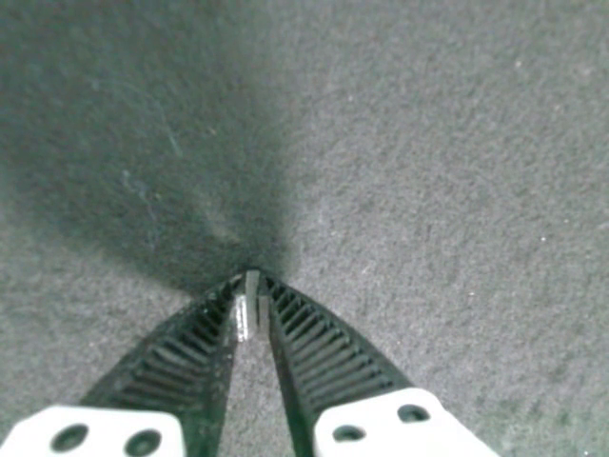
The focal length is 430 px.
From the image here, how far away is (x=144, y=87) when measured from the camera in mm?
129

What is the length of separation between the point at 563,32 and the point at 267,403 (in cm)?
15.6

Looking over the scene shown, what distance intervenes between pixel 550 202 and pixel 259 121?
10.0cm

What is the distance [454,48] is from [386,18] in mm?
23

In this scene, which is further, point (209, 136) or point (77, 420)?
point (209, 136)

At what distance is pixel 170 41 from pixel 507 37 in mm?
104

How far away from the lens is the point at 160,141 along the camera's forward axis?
0.13 metres

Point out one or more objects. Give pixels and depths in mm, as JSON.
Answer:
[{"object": "black table", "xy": [428, 143], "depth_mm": 139}]

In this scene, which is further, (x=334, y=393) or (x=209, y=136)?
(x=209, y=136)

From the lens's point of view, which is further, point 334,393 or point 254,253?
point 254,253

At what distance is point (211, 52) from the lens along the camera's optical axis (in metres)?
0.13

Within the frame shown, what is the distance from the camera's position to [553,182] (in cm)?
14.4

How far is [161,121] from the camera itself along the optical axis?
130 mm

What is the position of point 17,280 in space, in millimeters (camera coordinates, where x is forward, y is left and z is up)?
(132, 88, -16)

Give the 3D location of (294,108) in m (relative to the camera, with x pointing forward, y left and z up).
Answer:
(0.133, 0.003, 0.037)

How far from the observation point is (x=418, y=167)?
14.0 centimetres

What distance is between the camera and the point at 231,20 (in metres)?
0.12

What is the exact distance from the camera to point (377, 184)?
0.14m
